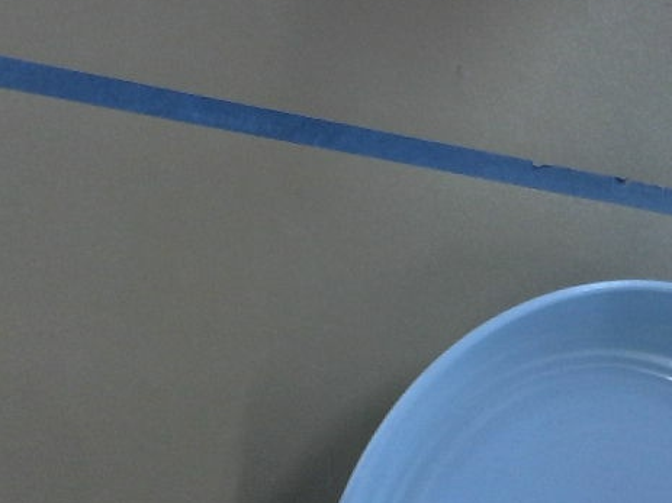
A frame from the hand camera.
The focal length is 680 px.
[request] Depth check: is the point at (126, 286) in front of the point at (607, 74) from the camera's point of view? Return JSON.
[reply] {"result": true}
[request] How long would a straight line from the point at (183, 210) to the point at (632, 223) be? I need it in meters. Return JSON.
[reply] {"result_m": 0.150}
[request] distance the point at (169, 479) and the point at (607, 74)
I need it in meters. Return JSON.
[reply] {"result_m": 0.201}
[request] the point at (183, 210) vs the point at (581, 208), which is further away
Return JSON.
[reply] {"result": "point at (581, 208)"}
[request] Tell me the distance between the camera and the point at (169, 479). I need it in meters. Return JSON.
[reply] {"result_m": 0.178}
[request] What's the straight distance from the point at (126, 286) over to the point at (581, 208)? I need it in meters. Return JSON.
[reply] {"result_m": 0.150}
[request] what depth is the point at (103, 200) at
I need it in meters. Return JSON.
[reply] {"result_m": 0.192}
